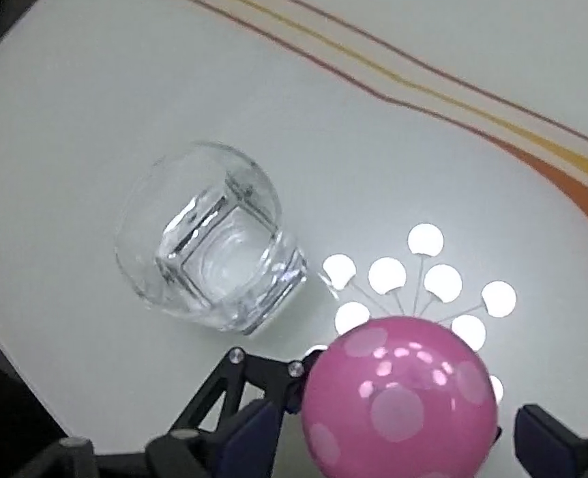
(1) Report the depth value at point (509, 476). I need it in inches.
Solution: about 9.6in
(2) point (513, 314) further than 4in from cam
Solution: yes
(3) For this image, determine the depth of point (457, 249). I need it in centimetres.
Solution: about 29.0cm
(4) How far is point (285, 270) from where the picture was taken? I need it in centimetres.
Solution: about 25.2cm
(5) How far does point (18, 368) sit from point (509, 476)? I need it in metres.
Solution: about 0.359m
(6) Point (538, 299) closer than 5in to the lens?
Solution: no
